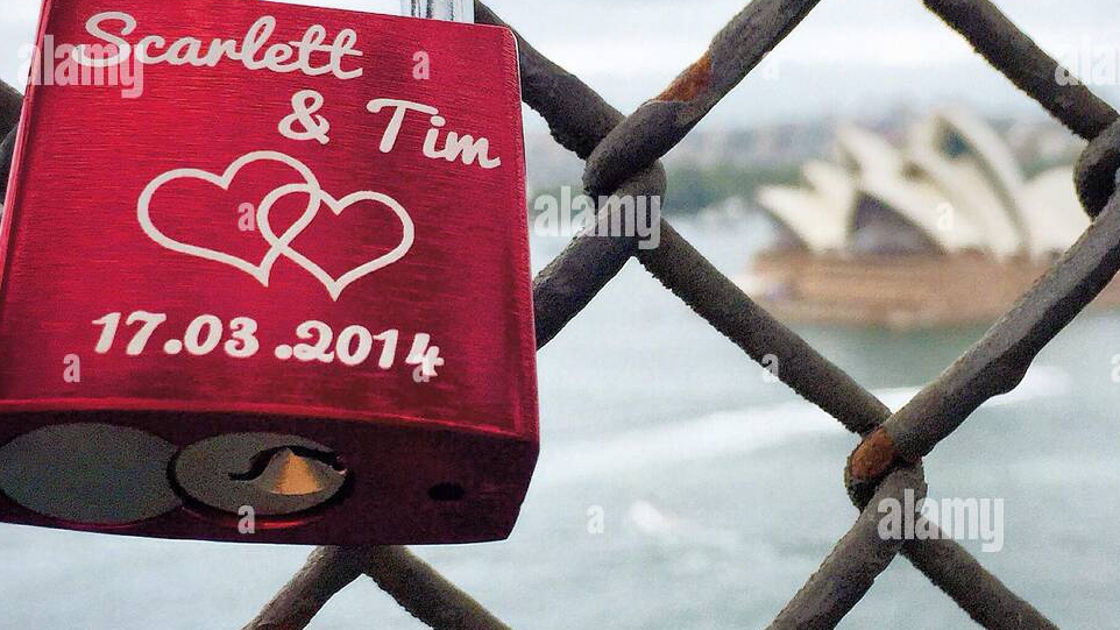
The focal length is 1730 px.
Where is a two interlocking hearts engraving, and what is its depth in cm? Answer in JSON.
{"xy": [264, 227], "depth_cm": 13.3}
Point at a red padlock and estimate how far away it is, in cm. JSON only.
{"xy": [260, 240], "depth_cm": 13.3}
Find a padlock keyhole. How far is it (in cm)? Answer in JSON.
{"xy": [284, 455], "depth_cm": 13.6}
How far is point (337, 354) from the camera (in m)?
0.13
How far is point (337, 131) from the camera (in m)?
0.14
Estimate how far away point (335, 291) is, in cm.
13.1
